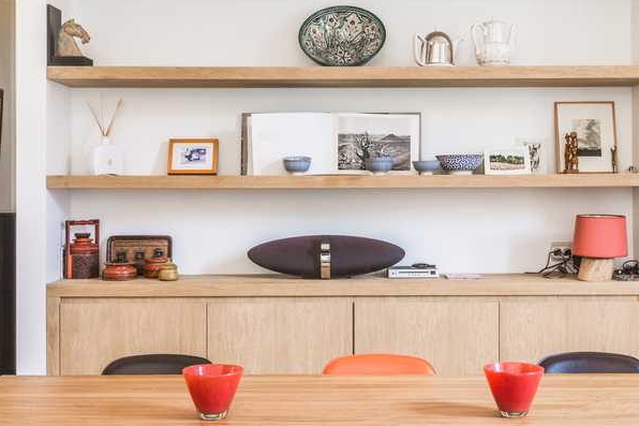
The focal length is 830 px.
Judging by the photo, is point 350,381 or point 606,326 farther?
point 606,326

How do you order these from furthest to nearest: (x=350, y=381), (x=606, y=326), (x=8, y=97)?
1. (x=8, y=97)
2. (x=606, y=326)
3. (x=350, y=381)

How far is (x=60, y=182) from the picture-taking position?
3670 mm

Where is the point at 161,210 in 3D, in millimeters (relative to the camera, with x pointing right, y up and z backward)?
(-755, 12, -4044)

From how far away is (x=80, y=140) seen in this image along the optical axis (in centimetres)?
401

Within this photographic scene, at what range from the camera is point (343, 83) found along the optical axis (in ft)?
12.4

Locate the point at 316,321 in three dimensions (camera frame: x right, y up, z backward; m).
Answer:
(-0.01, -0.46, -3.61)

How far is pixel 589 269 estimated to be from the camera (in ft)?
12.0

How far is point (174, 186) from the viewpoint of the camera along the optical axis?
3.67m

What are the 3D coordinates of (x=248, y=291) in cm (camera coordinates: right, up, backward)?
(-30, -33, -362)

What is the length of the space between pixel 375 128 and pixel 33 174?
5.06ft

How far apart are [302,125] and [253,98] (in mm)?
298

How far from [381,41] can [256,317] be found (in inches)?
54.5

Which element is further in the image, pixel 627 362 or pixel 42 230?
pixel 42 230

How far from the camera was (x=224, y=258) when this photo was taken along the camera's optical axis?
4029 mm

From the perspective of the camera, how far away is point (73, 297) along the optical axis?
3.67 metres

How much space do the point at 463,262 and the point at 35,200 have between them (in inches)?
77.4

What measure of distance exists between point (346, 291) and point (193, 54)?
1.36 m

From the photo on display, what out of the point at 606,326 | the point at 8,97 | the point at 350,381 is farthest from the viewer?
the point at 8,97

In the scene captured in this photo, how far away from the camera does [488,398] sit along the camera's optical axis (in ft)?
7.31

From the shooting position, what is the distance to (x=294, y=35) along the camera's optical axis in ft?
13.0

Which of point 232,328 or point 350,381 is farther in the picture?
point 232,328

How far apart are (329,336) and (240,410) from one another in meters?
1.49
